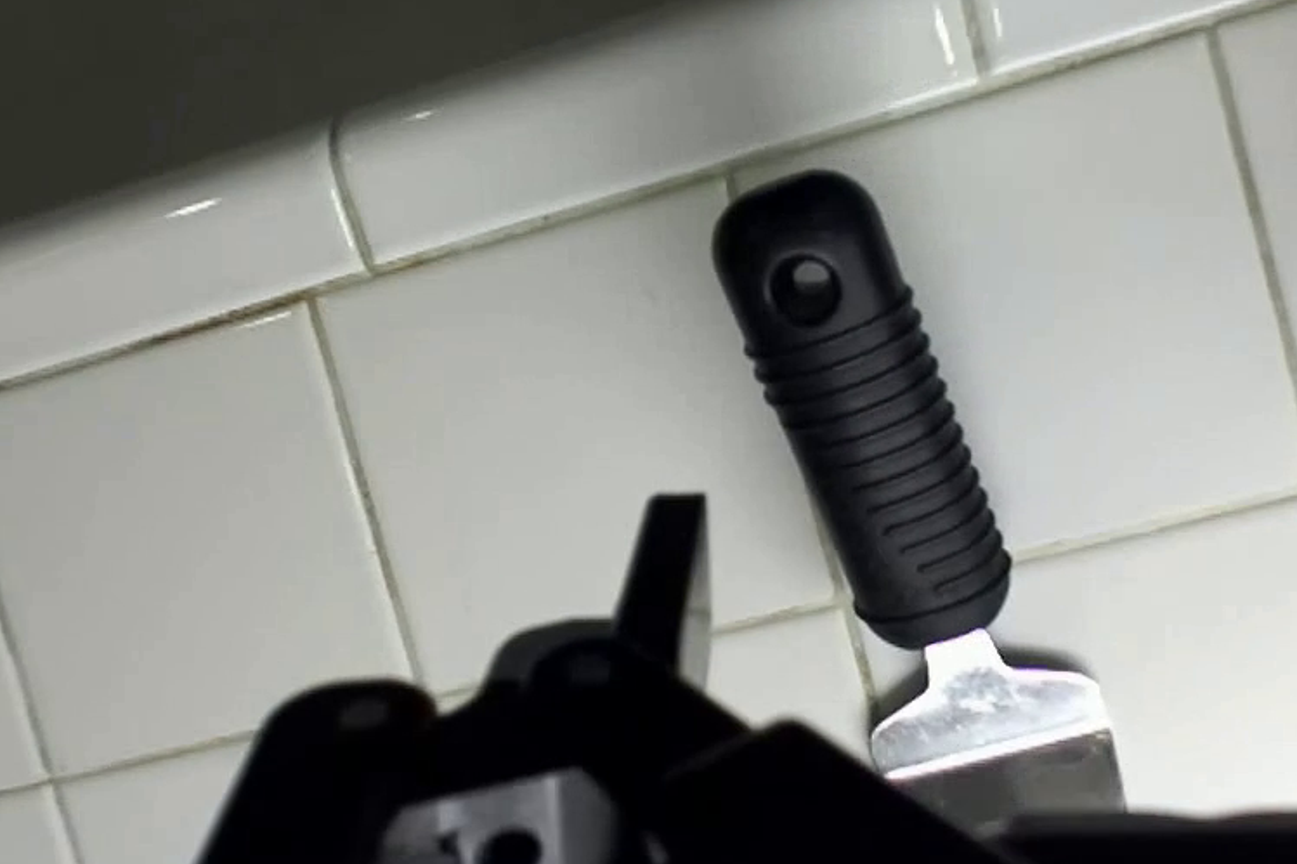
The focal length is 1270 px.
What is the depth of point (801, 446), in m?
0.259
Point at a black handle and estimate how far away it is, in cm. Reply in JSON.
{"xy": [800, 242], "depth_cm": 24.1}
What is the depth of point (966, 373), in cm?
29.1
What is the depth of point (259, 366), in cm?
32.1
